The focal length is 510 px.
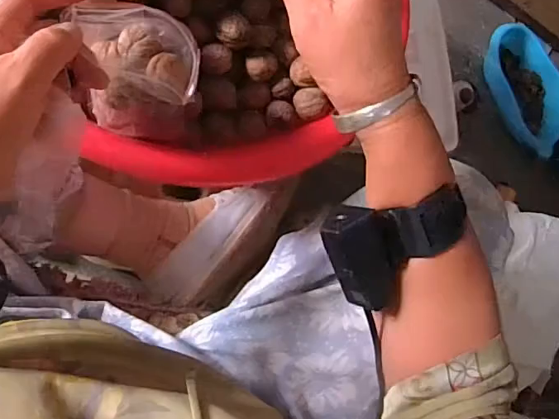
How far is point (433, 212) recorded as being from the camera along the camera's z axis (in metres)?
0.314

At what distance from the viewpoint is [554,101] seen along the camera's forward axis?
1.215m

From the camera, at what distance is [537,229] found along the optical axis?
754mm

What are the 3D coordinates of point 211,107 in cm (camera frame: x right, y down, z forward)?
(-6.5, -9.9, 48.6)

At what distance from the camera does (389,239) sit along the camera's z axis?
0.321 meters

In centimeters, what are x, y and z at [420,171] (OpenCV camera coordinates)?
(8.8, -2.1, 30.6)

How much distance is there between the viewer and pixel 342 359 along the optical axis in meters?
0.404

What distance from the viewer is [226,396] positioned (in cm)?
34.8

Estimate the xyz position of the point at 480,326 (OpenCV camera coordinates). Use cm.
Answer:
(14.5, 8.3, 33.4)

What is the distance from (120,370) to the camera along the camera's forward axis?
1.087 feet

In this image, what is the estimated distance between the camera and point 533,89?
4.132 ft

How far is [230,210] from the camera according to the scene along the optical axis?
1.937 feet
